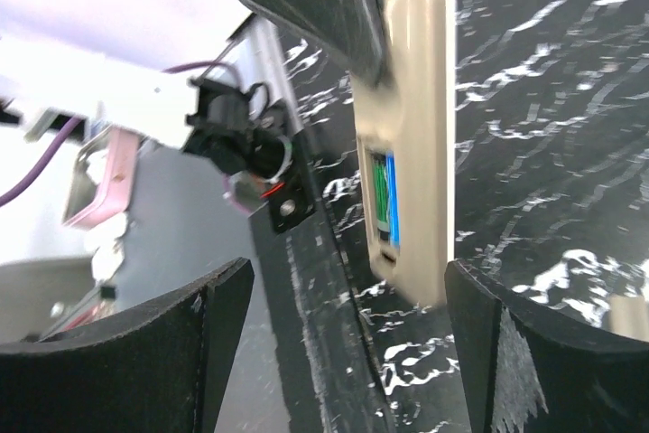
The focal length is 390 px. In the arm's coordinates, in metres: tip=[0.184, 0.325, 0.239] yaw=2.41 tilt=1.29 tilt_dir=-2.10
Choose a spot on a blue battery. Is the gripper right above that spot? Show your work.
Blue battery: at (389, 157)
Spot straight below the gripper: (394, 281)
Error right in the image: about 0.019 m
Error up in the image: about 0.041 m
Image right, in the arm's axes = (cos(yaw), sin(yaw)) = (cos(2.41), sin(2.41)) = (-0.744, 0.668)
Image up, in the arm's axes = (-sin(yaw), cos(yaw)) = (-0.668, -0.744)
Move = error right * image right + error up * image up = 0.019 * (-0.744, 0.668) + 0.041 * (-0.668, -0.744) = (-0.042, -0.018) m
Goal = tip + move = (0.184, 0.325) + (-0.042, -0.018) = (0.142, 0.307) m
Length of the move = sqrt((-0.042)^2 + (-0.018)^2) = 0.046 m
Lined up (within 0.02 m)? 0.046 >= 0.02, so no
